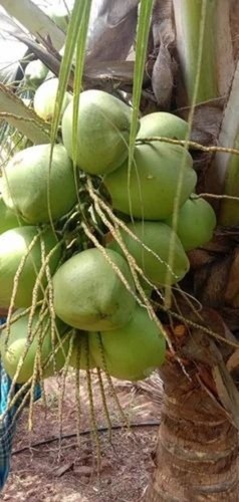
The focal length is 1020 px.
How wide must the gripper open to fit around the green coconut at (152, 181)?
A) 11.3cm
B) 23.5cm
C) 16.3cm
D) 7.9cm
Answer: C
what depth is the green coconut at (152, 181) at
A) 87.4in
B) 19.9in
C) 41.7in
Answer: A
